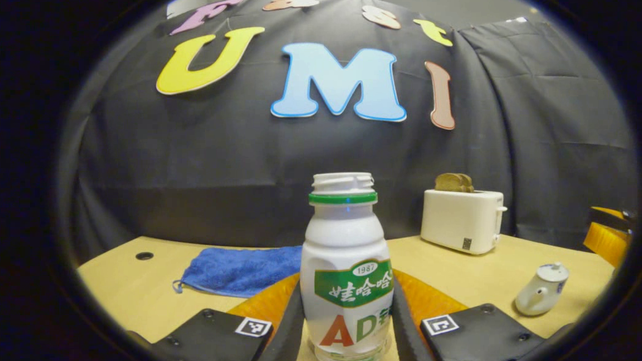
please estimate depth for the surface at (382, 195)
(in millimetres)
Its depth is about 537 mm.
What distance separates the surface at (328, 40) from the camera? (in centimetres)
49 cm, roughly.
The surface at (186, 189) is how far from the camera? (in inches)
Estimated at 17 in.
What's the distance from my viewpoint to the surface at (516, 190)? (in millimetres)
The camera is 510 mm from the surface at (516, 190).
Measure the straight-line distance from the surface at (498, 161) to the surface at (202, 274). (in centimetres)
Approximately 100 cm.
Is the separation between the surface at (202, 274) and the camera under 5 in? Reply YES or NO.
NO
